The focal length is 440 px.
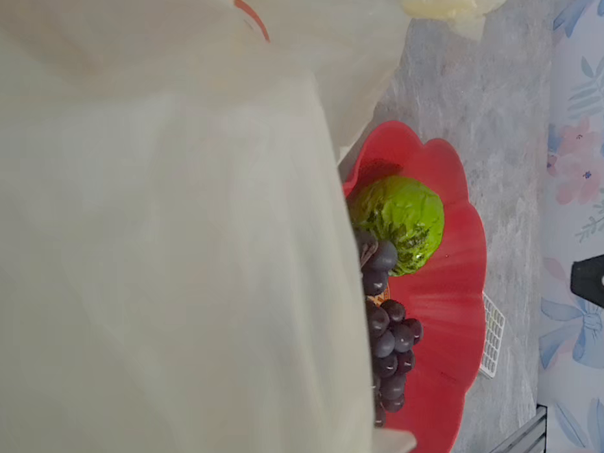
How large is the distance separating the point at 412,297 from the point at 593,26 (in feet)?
2.169

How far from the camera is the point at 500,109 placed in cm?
54.8

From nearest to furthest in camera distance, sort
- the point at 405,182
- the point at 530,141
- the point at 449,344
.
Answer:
the point at 405,182 → the point at 449,344 → the point at 530,141

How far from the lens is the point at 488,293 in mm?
524

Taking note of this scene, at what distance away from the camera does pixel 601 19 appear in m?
0.701

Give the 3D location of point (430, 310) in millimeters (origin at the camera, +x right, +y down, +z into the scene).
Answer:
(124, 75, 396)

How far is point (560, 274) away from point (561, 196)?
13.4 cm

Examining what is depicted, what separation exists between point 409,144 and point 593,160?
57.9 cm

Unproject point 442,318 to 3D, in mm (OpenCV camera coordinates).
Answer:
(135, 83, 395)

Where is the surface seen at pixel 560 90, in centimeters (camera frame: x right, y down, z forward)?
(48.2, -23.6, 74.2)

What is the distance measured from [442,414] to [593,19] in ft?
2.413

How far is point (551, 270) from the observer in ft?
2.372

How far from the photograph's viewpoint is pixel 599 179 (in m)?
0.678

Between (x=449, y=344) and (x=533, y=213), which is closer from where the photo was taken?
(x=449, y=344)

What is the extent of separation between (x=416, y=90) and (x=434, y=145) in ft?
0.320

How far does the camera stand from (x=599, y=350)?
0.651 meters

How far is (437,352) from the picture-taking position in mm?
386

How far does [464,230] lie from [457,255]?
0.92 inches

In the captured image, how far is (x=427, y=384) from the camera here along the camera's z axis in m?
0.368

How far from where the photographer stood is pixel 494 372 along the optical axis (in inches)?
19.73

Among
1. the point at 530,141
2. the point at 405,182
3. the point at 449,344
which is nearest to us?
the point at 405,182

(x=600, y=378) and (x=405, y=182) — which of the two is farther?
(x=600, y=378)
